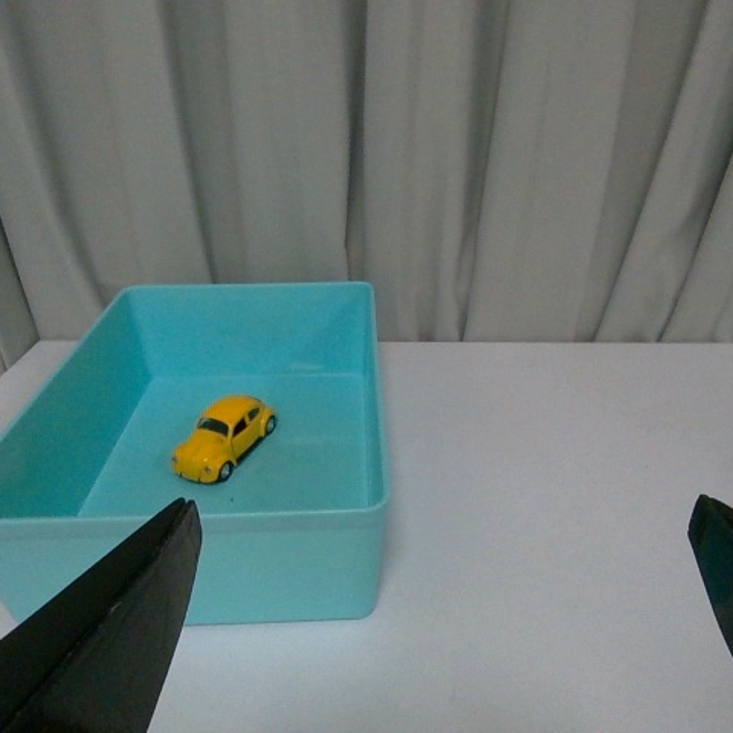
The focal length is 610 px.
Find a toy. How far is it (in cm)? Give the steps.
Pixel: (231, 428)
Endpoints: (186, 477), (258, 400)
Span in pixels = √((258 − 186)² + (477 − 400)²) = 105 px
Physical span ≈ 8.4 cm
Distance = focal length × physical span ÷ span in pixels = 610 × 8.4 ÷ 105 = 48.8 cm
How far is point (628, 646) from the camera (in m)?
0.37
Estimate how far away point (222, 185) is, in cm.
58.9
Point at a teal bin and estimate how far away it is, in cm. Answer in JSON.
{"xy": [74, 477], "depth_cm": 44.7}
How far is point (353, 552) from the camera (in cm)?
33.6
